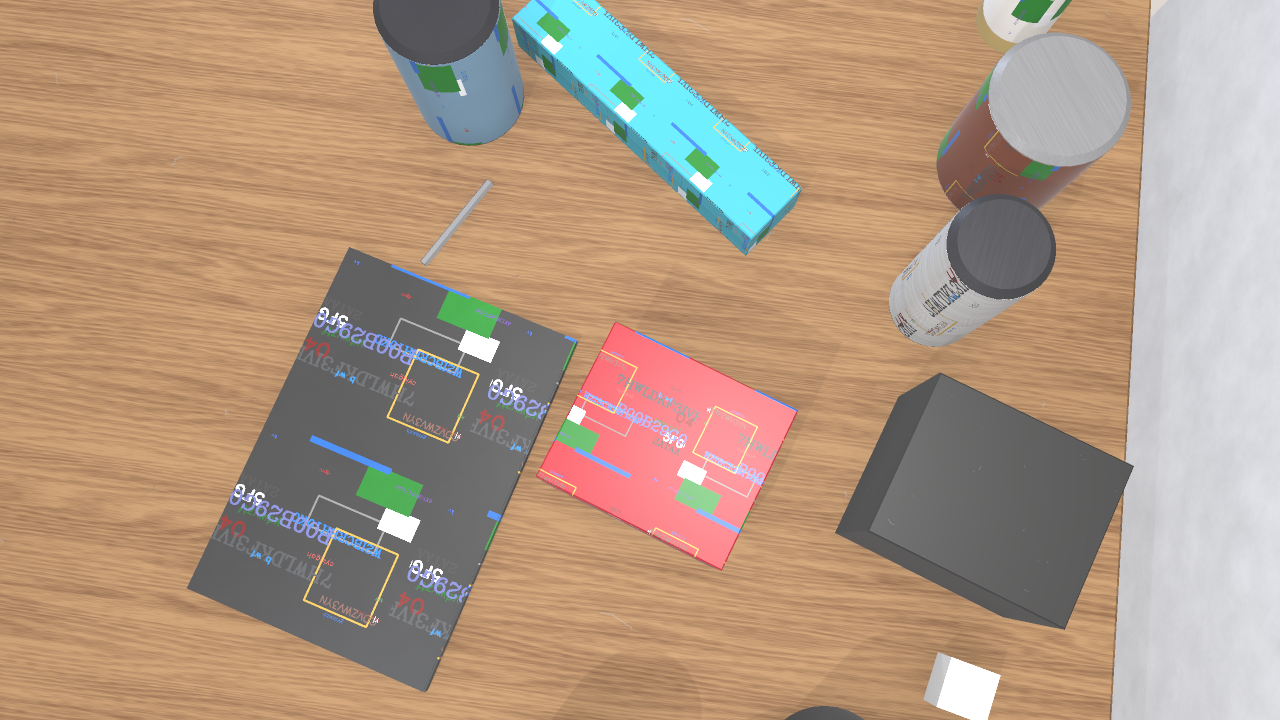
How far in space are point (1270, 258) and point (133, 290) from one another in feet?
3.53

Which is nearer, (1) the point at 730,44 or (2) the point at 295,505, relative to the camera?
(2) the point at 295,505

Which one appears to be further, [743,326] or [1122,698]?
[1122,698]

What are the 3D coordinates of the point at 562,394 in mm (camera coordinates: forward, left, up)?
(637, 46, -21)

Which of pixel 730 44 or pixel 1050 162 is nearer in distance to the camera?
pixel 1050 162

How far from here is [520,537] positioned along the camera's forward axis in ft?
2.04

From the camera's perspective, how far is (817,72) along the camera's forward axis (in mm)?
671

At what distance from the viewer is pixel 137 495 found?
0.63 m

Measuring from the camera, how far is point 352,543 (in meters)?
0.61

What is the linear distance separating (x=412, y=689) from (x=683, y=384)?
0.797 ft

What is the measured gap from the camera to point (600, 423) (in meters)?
0.54

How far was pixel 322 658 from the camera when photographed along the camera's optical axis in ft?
2.01

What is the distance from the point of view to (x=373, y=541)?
613 millimetres

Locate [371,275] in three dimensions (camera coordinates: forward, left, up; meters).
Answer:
(0.640, 0.162, 0.051)

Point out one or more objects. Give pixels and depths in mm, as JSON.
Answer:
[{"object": "can", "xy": [973, 270], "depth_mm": 511}]

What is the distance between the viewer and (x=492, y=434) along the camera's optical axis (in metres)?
0.62

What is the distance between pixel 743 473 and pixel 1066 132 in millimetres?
242

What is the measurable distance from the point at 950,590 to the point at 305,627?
370 millimetres
